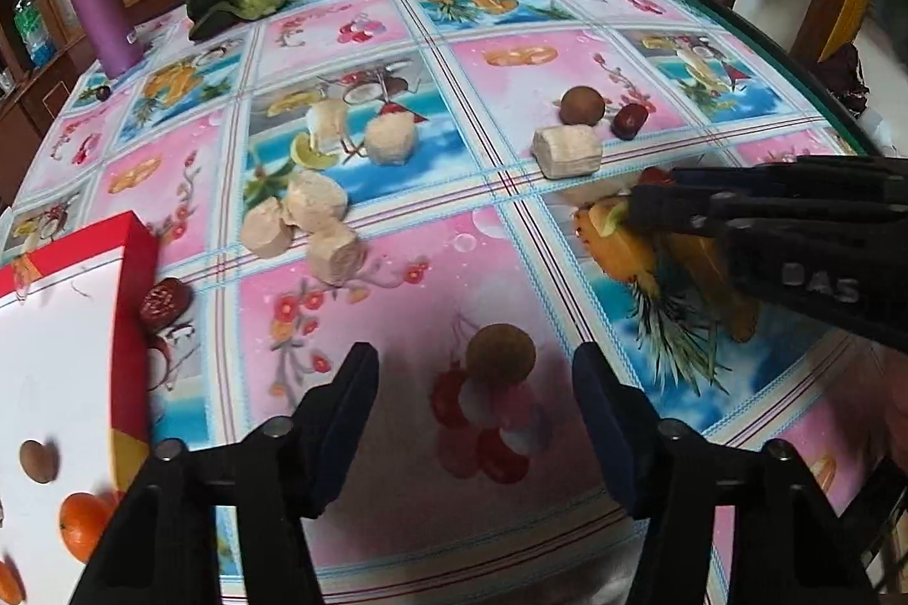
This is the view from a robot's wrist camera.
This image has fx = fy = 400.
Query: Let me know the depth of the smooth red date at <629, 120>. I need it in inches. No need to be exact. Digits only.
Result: 8
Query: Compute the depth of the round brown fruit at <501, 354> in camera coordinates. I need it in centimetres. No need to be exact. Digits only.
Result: 12
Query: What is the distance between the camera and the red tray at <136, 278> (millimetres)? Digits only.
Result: 137
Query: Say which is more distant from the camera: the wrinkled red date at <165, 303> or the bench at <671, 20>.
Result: bench
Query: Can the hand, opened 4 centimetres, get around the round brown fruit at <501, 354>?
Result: Yes.
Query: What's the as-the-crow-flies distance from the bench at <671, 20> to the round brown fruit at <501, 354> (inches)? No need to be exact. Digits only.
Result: 15
